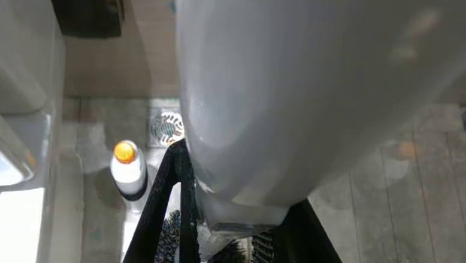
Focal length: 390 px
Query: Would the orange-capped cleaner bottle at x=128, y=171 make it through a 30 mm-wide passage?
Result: No.
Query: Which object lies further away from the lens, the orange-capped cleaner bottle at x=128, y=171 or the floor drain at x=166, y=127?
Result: The floor drain is more distant.
